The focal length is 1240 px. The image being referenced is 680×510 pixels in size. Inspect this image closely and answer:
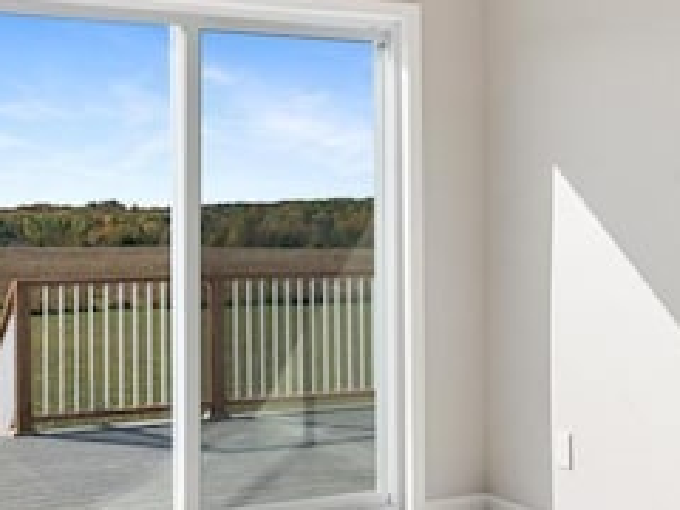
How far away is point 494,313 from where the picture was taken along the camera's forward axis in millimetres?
5132

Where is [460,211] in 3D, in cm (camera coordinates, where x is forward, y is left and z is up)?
(510, -50, 18)

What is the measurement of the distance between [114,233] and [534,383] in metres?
1.72

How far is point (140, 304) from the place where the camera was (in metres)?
4.74

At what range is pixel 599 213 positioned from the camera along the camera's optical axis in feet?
14.6

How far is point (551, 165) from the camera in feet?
15.5

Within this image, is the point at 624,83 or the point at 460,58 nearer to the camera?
the point at 624,83

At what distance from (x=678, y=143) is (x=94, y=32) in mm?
2141

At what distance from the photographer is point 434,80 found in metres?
5.05

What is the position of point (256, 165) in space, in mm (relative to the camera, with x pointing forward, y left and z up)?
(4897, 323, 351)

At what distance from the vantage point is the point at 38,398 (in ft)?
15.1

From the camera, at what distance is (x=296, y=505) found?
497 centimetres

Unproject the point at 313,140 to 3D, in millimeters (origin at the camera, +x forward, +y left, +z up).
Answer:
(5005, 104, 463)

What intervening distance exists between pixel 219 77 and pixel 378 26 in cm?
71

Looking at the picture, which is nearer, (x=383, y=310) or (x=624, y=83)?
(x=624, y=83)

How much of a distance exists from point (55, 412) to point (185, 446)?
0.50 meters

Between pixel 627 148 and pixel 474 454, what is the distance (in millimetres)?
1565

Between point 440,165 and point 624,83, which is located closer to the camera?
point 624,83

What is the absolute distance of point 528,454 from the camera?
4.93 meters

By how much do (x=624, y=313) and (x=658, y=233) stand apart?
0.34 metres

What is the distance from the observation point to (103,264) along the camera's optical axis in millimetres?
4674
